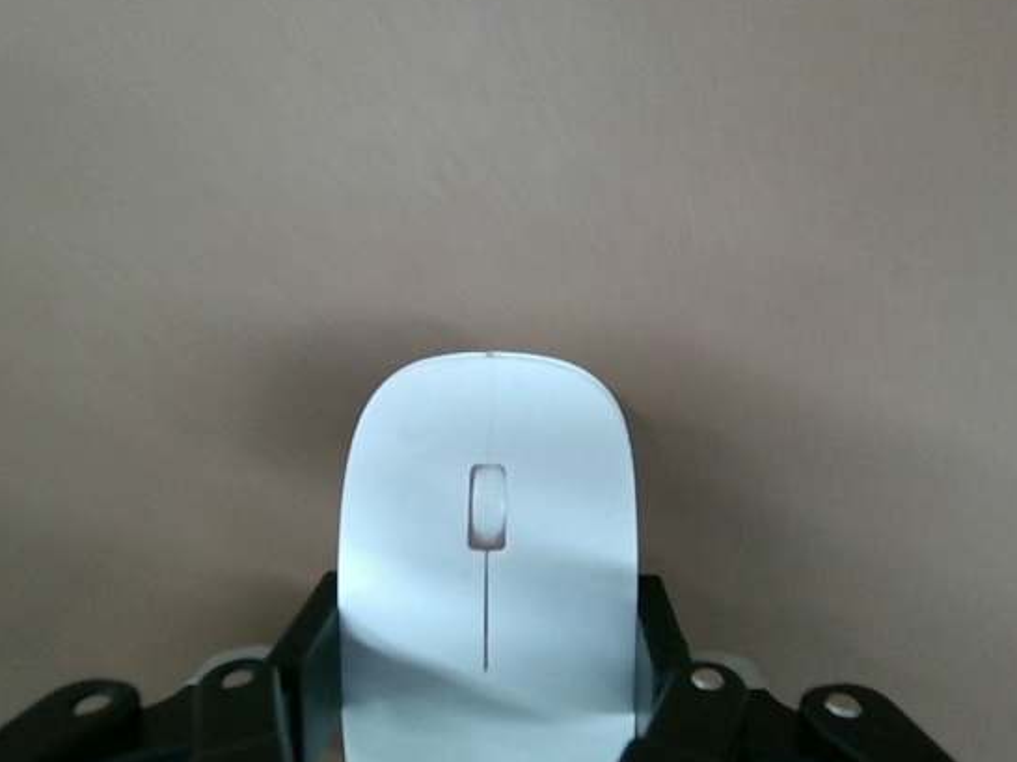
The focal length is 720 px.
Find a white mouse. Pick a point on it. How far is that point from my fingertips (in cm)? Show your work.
Where the fingertips would meet: pixel (491, 610), depth ≈ 16.4 cm
White mouse: pixel (487, 498), depth ≈ 14.3 cm
Ahead = object depth - fingertip depth = 14.3 - 16.4 = -2.1 cm
Right of the fingertips ≈ 0.1 cm
Down from the fingertips ≈ -3.1 cm
Distance = √(ahead² + right² + down²) = √((-2.1)² + 0.1² + (-3.1)²) = 3.7 cm
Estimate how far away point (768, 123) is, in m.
0.173
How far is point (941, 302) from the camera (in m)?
0.179
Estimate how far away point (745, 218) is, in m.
0.175
